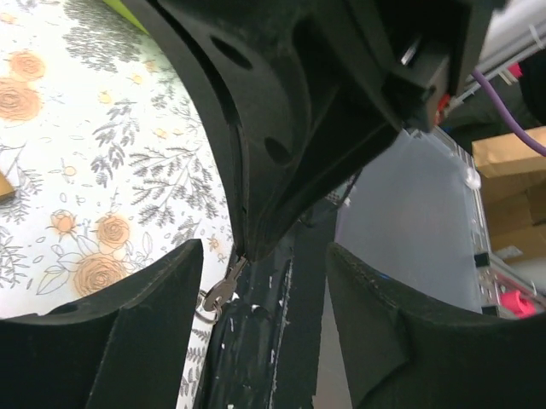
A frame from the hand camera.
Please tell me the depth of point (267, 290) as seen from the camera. roughly 14.3 inches
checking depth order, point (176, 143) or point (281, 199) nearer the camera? point (281, 199)
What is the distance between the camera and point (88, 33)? roughly 13.7 inches
